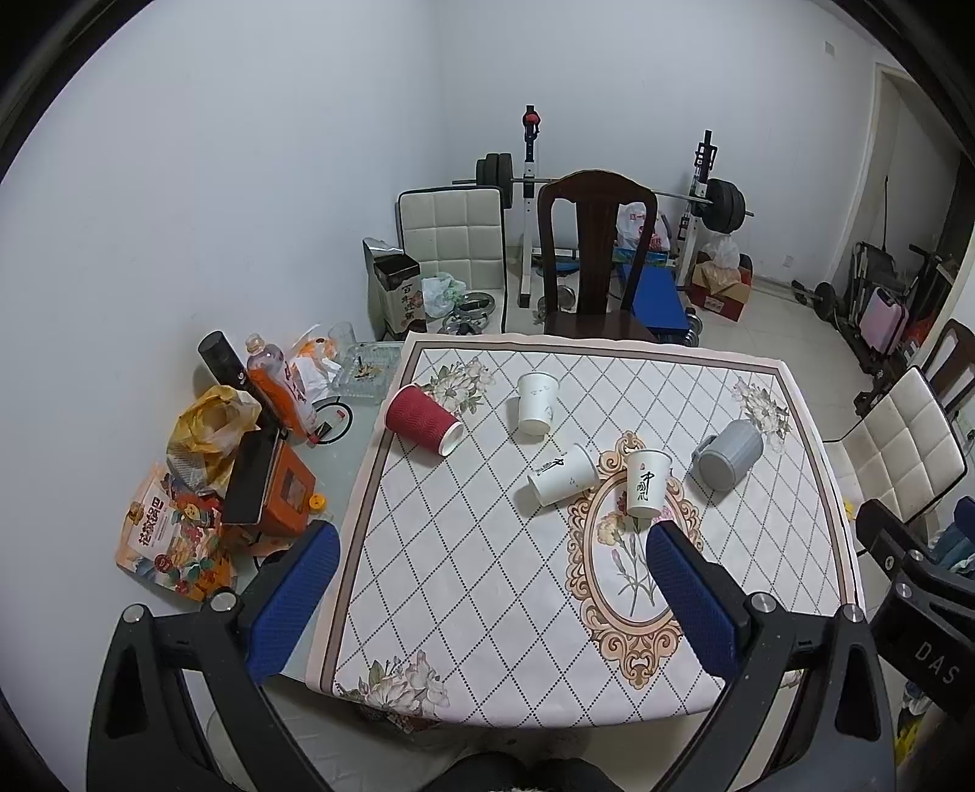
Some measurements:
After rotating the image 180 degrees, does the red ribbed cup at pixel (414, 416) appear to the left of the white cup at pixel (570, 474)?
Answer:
No.
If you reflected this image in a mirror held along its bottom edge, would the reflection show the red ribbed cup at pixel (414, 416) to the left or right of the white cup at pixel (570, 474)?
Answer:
Left.
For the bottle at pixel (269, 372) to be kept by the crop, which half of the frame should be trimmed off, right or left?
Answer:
Right.
